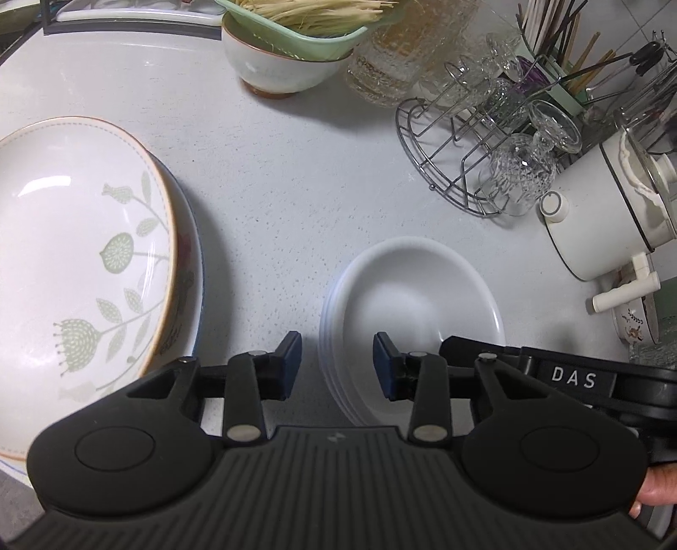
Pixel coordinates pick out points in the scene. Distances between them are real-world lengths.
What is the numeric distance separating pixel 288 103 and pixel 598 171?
1.236ft

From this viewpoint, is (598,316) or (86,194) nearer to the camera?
(86,194)

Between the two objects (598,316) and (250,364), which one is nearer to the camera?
(250,364)

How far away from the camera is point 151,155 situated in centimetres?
14.2

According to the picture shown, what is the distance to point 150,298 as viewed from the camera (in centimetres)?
12.5

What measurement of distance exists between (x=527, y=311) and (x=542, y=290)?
0.169 feet

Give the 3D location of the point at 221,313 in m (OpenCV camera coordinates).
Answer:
(-0.068, 0.028, 0.177)

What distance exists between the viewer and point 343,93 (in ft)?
0.99

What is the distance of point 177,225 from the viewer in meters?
0.13

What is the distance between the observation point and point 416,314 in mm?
207

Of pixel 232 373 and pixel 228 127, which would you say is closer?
pixel 232 373

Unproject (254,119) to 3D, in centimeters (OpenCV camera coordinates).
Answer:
(-7.0, -12.3, 24.2)

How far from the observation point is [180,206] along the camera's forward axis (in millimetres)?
142

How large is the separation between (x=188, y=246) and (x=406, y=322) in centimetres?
14.1

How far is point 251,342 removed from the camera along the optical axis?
17.8cm

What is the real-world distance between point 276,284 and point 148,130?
0.524 feet

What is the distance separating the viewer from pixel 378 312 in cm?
20.1
